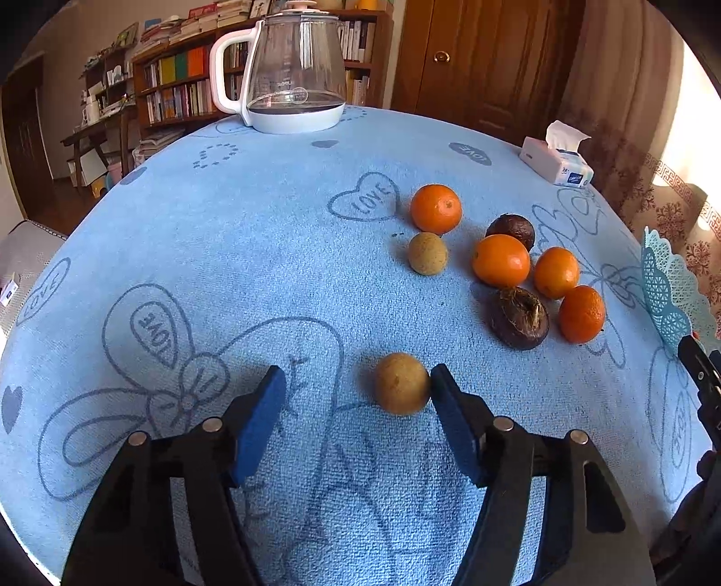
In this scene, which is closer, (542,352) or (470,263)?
(542,352)

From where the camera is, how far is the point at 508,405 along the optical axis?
0.123 metres

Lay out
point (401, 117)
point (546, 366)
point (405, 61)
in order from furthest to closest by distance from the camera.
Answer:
point (405, 61)
point (401, 117)
point (546, 366)

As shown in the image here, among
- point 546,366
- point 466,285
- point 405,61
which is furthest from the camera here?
point 405,61

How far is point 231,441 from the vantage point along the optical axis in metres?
0.067

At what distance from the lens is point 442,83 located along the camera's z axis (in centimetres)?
98.9

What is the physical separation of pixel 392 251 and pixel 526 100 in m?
1.415

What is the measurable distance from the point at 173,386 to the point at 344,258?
12.7 cm

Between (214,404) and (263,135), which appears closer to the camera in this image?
(214,404)

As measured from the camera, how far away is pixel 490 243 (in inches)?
6.51

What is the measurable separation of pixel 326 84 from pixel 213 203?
25.0 centimetres

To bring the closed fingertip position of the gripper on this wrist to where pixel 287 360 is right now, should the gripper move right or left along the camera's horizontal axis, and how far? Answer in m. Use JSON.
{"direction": "left", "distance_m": 0.033}

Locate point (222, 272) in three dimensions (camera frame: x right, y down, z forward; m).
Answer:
(-0.084, -0.015, 0.159)

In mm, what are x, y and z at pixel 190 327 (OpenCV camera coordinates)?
(-92, 17, 132)

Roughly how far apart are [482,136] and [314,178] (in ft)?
1.242

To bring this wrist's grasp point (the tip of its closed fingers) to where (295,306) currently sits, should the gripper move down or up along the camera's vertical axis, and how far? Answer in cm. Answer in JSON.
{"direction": "up", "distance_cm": 3.0}

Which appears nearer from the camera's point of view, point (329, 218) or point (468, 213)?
point (329, 218)

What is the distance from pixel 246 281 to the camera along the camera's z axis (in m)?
0.157

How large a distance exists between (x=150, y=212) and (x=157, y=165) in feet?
0.351

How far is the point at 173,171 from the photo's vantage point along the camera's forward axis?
228 mm

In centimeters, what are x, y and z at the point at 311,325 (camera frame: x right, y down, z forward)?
(-2.4, 1.5, 14.3)

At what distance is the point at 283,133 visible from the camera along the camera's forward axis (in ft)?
1.064

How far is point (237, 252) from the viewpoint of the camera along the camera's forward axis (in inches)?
6.74

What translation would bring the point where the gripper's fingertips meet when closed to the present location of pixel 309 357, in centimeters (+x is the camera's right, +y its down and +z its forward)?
(-2.3, -0.5, 0.1)

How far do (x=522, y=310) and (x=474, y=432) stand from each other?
0.319 feet

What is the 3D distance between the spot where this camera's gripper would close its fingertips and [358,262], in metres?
0.074

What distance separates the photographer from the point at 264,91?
286mm
